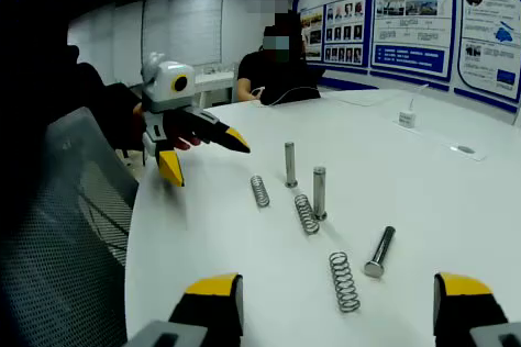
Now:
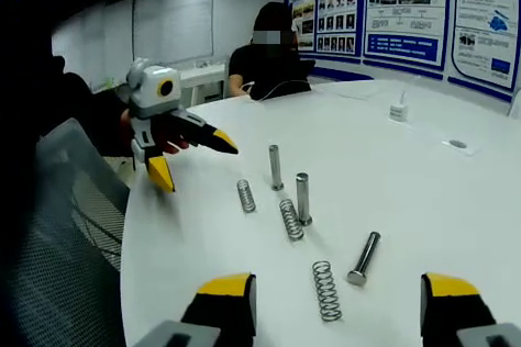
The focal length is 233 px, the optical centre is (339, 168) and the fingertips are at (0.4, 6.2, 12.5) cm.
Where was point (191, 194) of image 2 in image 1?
[201, 190]
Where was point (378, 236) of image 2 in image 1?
[393, 230]
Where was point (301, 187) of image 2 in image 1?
[318, 181]
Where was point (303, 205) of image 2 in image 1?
[319, 200]
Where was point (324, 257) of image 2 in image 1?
[341, 249]
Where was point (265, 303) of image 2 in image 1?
[271, 297]
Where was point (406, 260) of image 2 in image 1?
[419, 255]
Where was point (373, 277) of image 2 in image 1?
[389, 269]
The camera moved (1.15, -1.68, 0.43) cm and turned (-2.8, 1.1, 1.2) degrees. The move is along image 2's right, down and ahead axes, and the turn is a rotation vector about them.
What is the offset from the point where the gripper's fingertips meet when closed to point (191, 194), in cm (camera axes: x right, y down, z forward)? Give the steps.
Match in image 1: (201, 190)
Lens distortion: too large to triangulate
Estimated depth ≈ 26.6 cm
Right of the camera ≈ -19.8 cm
Down from the camera ≈ 3.5 cm
Offset = (right, down, depth) - fingertips = (-19.8, 3.5, 26.6) - (0.4, 6.2, 12.5) = (-20.2, -2.7, 14.1) cm
Between the fingers? no
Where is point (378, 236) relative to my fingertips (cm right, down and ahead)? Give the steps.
Match in image 1: (393, 230)
Lens distortion: small
Without the rotation = (393, 230) rotated by (2.8, -1.1, -1.2) degrees = (389, 217)
Disparity in y = 217 - 236 = -19 px
Pixels from centre = 217 - 168 = 49 px
Depth = (focal length · move down - pixels from centre · move ahead) / disparity = (233 · (-1.68) - 49 · 0.43) / (-19) = (-391.44 - 21.07) / (-19) = -412.51 / (-19) = 21.7 cm
Right of the camera ≈ 3.8 cm
Down from the camera ≈ 6.5 cm
Offset = (right, down, depth) - fingertips = (3.8, 6.5, 21.7) - (0.4, 6.2, 12.5) = (3.4, 0.3, 9.2) cm
Between the fingers? no
